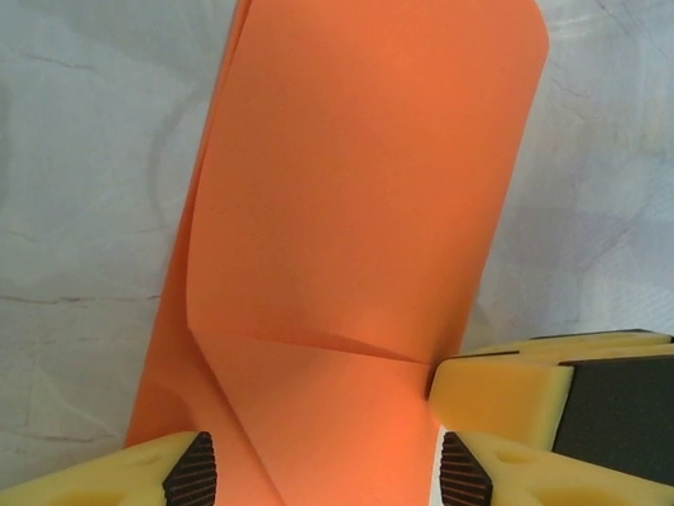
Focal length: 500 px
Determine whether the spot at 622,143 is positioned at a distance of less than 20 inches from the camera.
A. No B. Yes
B.
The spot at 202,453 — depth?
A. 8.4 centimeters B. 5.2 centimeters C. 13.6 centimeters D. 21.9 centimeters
A.
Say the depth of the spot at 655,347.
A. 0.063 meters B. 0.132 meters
B.
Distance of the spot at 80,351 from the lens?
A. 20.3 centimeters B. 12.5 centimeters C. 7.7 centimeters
C.
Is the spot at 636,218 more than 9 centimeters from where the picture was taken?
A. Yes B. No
A.
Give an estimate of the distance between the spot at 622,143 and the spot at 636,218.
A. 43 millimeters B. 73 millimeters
A.
